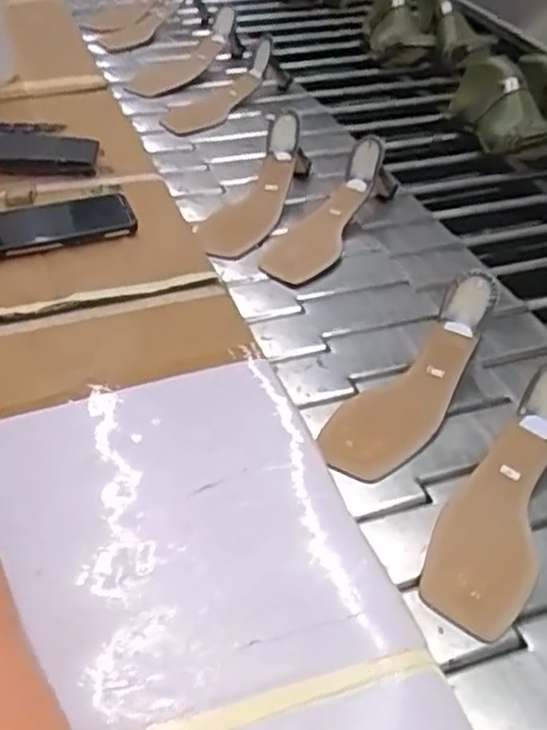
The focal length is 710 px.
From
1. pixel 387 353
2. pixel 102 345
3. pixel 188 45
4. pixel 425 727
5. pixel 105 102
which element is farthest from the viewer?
pixel 188 45

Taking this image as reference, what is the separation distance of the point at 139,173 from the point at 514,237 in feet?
1.481

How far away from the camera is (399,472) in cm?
56.6

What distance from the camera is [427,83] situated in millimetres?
1193

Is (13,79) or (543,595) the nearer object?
(543,595)

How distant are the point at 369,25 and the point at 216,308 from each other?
0.903 metres

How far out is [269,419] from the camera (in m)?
0.540

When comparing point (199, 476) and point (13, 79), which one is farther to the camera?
point (13, 79)

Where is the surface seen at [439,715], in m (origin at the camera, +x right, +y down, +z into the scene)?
(0.092, 0.195, 0.377)

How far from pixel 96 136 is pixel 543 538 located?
67.4 cm

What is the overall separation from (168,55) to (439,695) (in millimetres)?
1158

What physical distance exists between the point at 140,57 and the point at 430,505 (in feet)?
3.341

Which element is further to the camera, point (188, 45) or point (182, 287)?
point (188, 45)

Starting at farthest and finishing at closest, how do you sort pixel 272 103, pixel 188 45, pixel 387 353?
1. pixel 188 45
2. pixel 272 103
3. pixel 387 353

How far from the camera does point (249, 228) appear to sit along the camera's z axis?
0.804 m

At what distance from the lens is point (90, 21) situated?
4.445ft

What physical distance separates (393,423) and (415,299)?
0.191 metres

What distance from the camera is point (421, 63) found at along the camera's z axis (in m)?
1.191

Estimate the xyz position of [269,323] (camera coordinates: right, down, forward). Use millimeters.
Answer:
(-4, -40, 716)

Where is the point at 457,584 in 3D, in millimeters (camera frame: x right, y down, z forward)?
(128, 154, 485)

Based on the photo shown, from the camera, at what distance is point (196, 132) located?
1.024 metres

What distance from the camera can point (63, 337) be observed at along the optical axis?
0.607 metres

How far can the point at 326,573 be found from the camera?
0.454 meters
